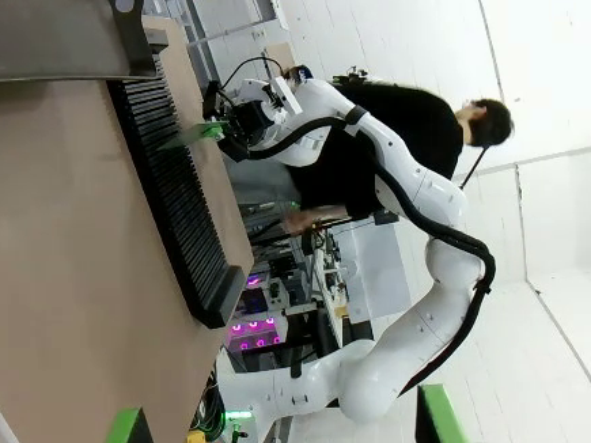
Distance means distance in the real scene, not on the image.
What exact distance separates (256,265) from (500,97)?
2835 mm

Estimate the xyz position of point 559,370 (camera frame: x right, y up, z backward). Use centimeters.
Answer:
(218.2, -116.5, -351.6)

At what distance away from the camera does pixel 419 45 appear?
159.72 inches

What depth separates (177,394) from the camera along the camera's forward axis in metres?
0.62

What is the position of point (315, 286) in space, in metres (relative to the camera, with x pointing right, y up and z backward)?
(0.115, -0.358, -2.728)

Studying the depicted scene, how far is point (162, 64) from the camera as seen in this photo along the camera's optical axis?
0.85m

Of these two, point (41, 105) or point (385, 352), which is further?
point (385, 352)

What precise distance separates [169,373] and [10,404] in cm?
30.3

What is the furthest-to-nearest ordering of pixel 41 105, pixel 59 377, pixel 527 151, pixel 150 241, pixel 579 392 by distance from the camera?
1. pixel 527 151
2. pixel 579 392
3. pixel 150 241
4. pixel 41 105
5. pixel 59 377

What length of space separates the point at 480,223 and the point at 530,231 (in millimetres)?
567

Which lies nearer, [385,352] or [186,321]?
[186,321]

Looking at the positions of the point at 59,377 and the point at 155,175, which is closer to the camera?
the point at 59,377

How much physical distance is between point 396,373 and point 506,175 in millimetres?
4013

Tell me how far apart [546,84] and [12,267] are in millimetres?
4697

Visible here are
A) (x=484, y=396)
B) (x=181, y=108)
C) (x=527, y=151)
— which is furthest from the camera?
(x=527, y=151)

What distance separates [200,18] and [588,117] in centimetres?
369.0

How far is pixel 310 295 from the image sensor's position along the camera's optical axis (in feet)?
9.34

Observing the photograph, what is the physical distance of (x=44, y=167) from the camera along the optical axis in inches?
18.42

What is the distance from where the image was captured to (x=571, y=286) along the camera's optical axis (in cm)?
452.4

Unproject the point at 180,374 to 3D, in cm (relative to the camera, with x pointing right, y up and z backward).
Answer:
(-16.1, -21.2, -65.0)

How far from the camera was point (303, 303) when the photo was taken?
294.1 centimetres

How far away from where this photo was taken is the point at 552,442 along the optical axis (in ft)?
9.47

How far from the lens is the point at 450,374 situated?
12.991ft
